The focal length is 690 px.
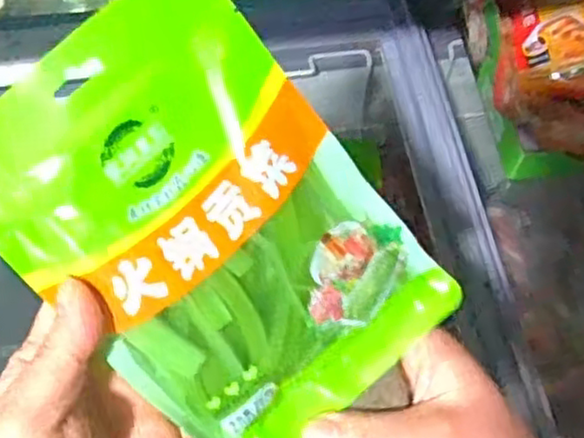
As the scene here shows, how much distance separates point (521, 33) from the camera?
751mm

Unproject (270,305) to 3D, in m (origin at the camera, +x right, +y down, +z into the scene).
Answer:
(-0.009, 0.037, 0.299)

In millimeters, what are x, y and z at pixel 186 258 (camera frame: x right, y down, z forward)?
(-44, 16, 285)

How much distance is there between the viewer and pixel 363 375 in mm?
320

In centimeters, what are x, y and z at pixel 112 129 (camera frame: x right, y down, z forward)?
(-7.4, -3.7, 28.2)

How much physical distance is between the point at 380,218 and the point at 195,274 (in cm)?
9.0

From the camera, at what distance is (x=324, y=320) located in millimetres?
303

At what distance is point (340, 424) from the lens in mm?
308

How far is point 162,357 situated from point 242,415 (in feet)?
0.141

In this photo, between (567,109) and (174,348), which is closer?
(174,348)

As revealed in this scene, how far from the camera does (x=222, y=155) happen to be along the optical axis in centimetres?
28.9

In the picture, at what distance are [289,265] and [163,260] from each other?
54mm

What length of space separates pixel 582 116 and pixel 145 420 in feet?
1.895

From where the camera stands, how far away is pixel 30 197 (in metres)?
0.276

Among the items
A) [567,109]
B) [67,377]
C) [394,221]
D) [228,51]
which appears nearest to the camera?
[67,377]

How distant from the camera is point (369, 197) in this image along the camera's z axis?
318 mm

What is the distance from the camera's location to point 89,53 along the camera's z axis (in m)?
0.280

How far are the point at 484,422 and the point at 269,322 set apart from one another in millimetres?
103

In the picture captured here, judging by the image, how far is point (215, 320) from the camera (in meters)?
0.292

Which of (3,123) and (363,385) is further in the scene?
(363,385)

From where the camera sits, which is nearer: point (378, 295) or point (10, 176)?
point (10, 176)

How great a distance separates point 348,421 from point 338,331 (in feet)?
0.131

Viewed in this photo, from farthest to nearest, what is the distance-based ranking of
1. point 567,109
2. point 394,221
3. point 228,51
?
1. point 567,109
2. point 394,221
3. point 228,51
